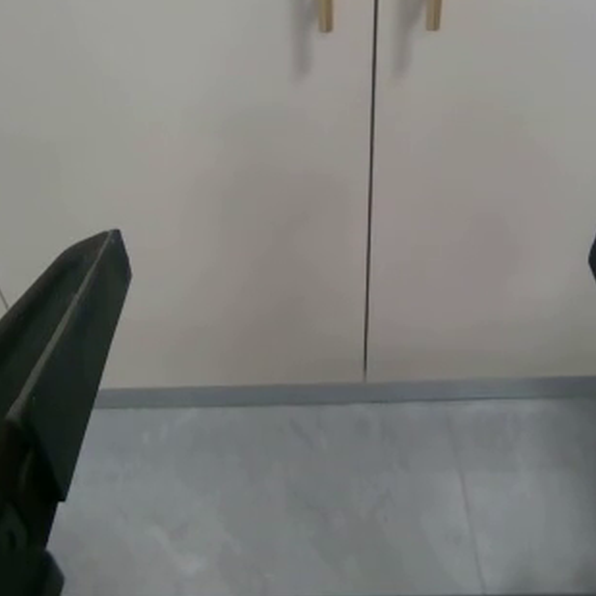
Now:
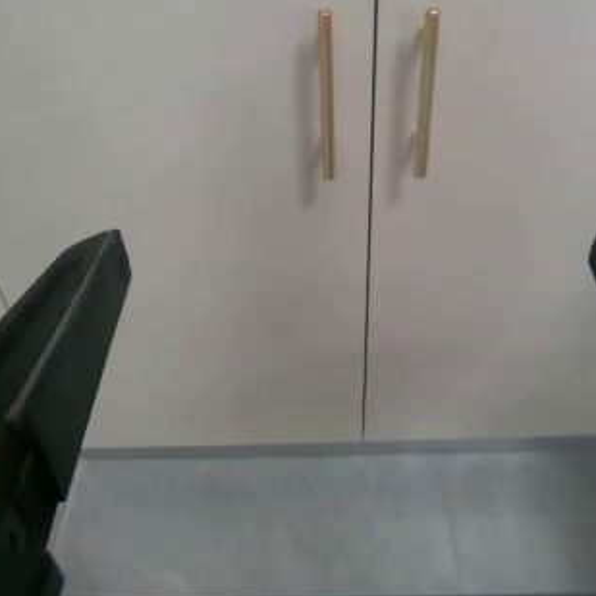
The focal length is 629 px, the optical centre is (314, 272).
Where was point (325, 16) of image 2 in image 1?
out of view
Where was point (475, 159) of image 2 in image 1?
[496, 13]
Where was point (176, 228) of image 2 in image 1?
[150, 105]
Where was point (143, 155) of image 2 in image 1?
[109, 5]
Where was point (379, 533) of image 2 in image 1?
[383, 484]
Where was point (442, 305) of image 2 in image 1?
[455, 209]
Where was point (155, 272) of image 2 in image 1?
[128, 164]
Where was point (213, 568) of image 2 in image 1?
[199, 521]
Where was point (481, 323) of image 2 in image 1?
[498, 232]
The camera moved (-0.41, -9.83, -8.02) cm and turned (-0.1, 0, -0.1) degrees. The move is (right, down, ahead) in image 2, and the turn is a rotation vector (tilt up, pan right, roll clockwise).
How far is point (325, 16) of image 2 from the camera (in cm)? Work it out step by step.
Same point in image 1: out of view, so can't triangulate
Depth by eye ≈ 45.4 cm
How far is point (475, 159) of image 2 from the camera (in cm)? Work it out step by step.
Same point in image 1: (496, 13)
Lens distortion: small
With the camera's turn undone = (496, 13) rotated by (0.1, 0, 0.1) degrees = (497, 12)
Disparity in y = 12 − 159 = -147 px
Pixels from centre = 12 − 272 = -260 px
Depth = (focal length × move down − pixels from centre × move ahead) ÷ disparity = (629 × (-9.83) − (-260) × (-8.02)) ÷ (-147) = (-6183.07 − 2085.2) ÷ (-147) = -8268.27 ÷ (-147) = 56.2 cm
